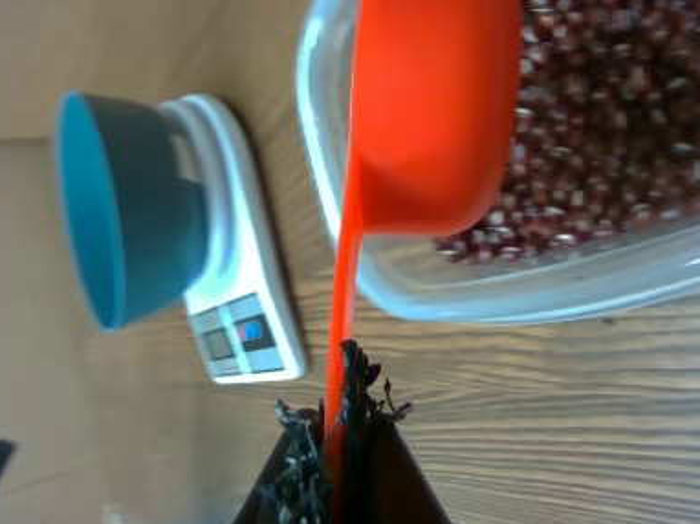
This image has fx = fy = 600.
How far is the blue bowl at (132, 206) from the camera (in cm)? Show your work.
Real span ≈ 13.7 cm
Opposite edges: (117, 100), (150, 312)
Span in pixels = √((150 − 117)² + (312 − 100)²) = 215 px
Distance = focal length × real span ÷ span in pixels = 600 × 13.7 ÷ 215 = 38.2 cm
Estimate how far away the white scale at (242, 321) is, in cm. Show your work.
Real span ≈ 20.9 cm
Opposite edges: (186, 98), (258, 382)
Span in pixels = √((258 − 186)² + (382 − 98)²) = 293 px
Distance = focal length × real span ÷ span in pixels = 600 × 20.9 ÷ 293 = 42.8 cm
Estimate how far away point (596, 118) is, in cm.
17.3
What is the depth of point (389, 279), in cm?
19.7
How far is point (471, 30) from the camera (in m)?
0.104
